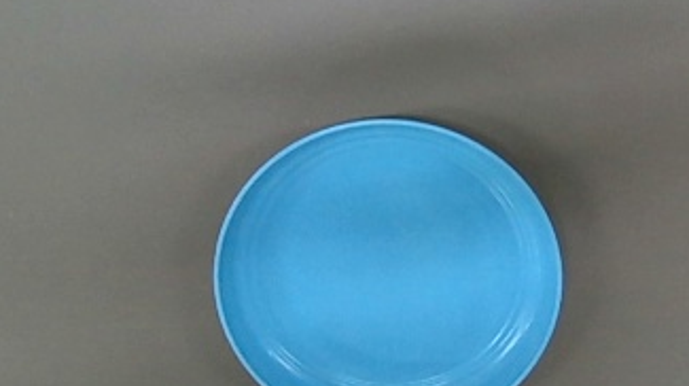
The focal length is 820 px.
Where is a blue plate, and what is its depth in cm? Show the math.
Location: (391, 274)
Edges: (215, 277), (560, 277)
Size in pixels = 560 - 215 = 345 px
Physical size ~ 19.6 cm
Distance from the camera = focal length * physical size / size in pixels = 820 * 19.6 / 345 = 46.6 cm
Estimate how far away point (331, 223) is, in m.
0.478
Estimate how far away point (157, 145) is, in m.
0.469
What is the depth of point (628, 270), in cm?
49.5
